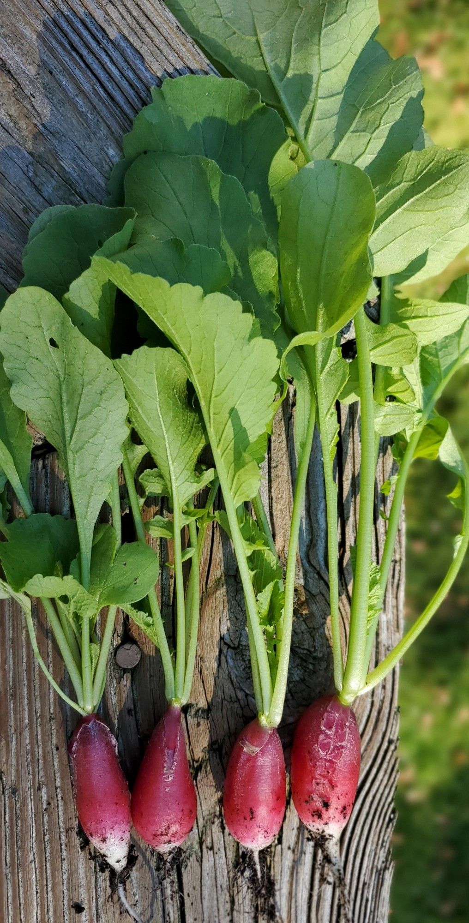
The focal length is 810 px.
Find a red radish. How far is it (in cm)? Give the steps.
Pixel: (101, 790)
Edges: (87, 714), (118, 871)
Span in the image = sqrt((118 - 87)^2 + (871 - 714)^2) = 160 px
True span: about 5.1 cm
Depth = focal length * true span / span in the image = 810 * 5.1 / 160 = 25.8 cm
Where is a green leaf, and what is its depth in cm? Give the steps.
Pixel: (216, 369)
Edges: (123, 266), (256, 491)
Span in the image = sqrt((256 - 123)^2 + (491 - 266)^2) = 261 px
True span: about 7.2 cm
Depth = focal length * true span / span in the image = 810 * 7.2 / 261 = 22.3 cm
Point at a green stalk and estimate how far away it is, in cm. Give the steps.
Pixel: (363, 520)
Edges: (350, 703), (363, 310)
Span in the image = sqrt((363 - 350)^2 + (703 - 310)^2) = 393 px
True span: about 12.9 cm
Depth = focal length * true span / span in the image = 810 * 12.9 / 393 = 26.6 cm
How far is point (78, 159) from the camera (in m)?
0.26
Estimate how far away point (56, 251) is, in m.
0.23
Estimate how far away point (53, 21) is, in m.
0.25
